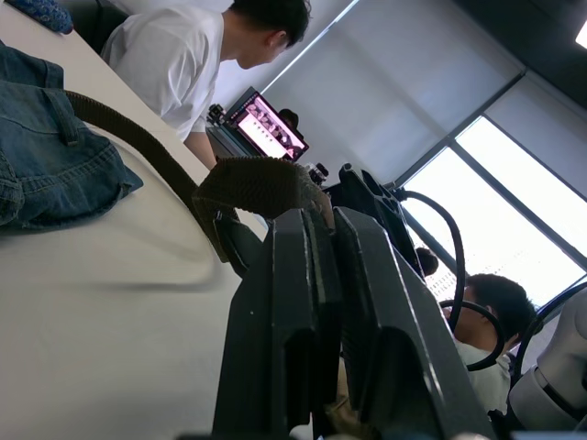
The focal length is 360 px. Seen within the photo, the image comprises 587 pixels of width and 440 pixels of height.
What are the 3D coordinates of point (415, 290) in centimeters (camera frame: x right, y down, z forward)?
(2.3, 1.3, 6.5)

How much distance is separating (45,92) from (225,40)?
84.7cm

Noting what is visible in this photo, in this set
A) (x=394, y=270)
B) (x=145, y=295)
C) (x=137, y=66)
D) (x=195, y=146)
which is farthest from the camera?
(x=195, y=146)

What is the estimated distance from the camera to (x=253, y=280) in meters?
0.067

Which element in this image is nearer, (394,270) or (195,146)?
(394,270)

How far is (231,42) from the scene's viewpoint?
42.40 inches

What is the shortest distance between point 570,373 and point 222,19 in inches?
43.51

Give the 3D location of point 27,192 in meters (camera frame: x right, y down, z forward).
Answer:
(-0.166, -0.016, 0.225)

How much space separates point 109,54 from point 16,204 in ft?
2.648

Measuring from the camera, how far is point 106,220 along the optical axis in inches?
12.91

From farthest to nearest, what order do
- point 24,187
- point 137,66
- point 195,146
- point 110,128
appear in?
point 195,146, point 137,66, point 110,128, point 24,187

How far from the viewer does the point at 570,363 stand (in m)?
0.262

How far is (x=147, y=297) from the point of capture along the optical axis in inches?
11.51

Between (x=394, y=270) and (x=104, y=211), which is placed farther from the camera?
(x=104, y=211)

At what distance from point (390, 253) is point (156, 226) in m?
0.361

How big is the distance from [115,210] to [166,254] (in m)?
0.065

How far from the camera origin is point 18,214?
22.1cm

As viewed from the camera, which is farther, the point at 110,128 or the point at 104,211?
the point at 110,128

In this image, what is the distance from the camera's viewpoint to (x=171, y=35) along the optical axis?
2.838ft

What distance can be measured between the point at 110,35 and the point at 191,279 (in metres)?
0.790

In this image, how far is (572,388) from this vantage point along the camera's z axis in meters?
0.259

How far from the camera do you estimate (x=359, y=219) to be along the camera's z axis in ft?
0.265

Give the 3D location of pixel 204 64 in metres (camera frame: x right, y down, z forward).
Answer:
(-0.232, -0.417, 0.972)
